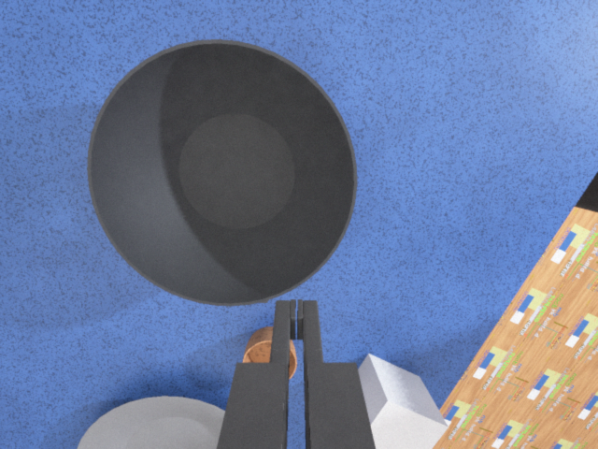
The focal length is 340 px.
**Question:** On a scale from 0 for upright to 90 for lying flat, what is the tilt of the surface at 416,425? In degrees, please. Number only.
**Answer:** 90

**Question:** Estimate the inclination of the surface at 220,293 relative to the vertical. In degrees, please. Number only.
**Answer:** 11

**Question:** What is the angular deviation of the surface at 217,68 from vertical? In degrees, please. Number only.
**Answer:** 27

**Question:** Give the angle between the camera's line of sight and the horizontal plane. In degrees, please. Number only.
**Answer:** 74

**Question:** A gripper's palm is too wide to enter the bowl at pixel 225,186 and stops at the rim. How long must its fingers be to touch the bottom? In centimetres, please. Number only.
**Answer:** 5.7

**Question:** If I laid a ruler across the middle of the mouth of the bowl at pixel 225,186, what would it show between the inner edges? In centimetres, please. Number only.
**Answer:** 14.3

